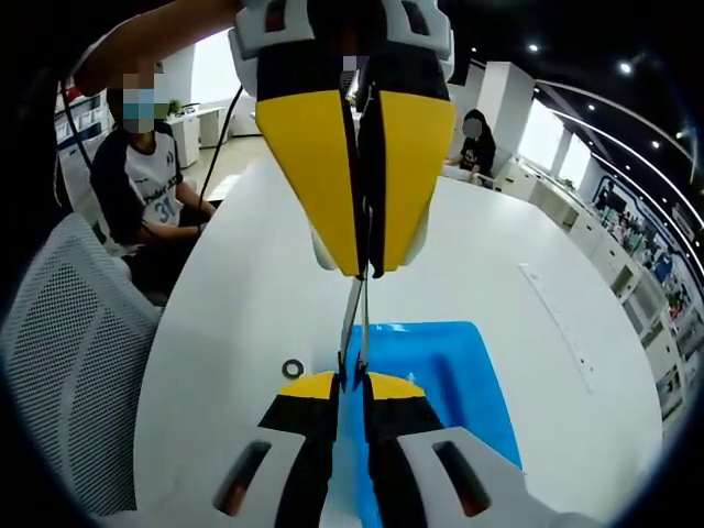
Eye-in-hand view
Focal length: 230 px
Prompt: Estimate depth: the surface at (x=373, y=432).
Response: 6.4 centimetres.

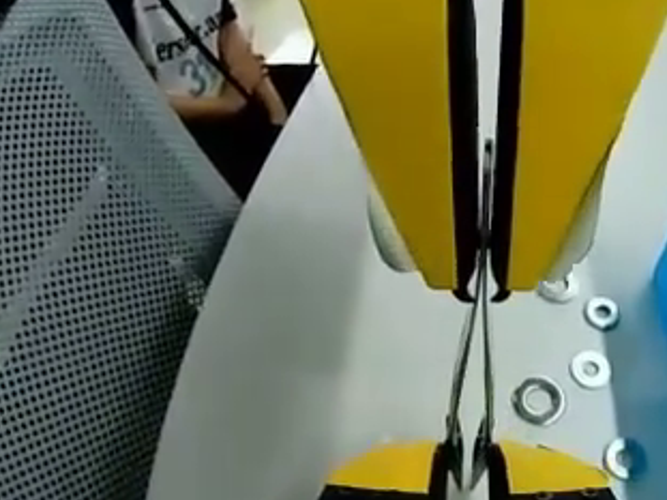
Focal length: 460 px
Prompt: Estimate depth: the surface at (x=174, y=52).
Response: 68.2 centimetres.

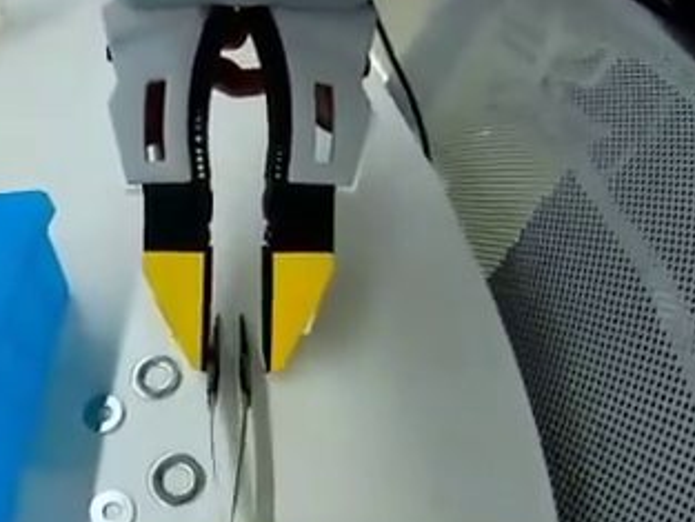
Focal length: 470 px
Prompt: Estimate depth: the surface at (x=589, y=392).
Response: 20.2 centimetres.

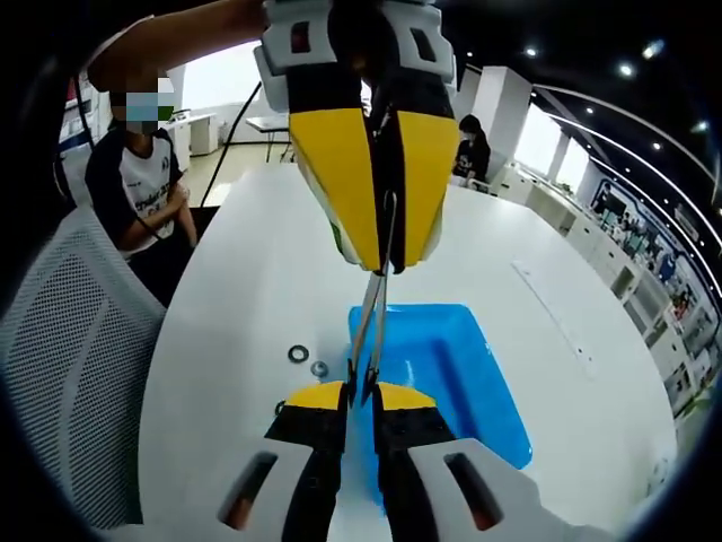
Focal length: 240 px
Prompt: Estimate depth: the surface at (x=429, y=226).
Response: 6.6 centimetres.

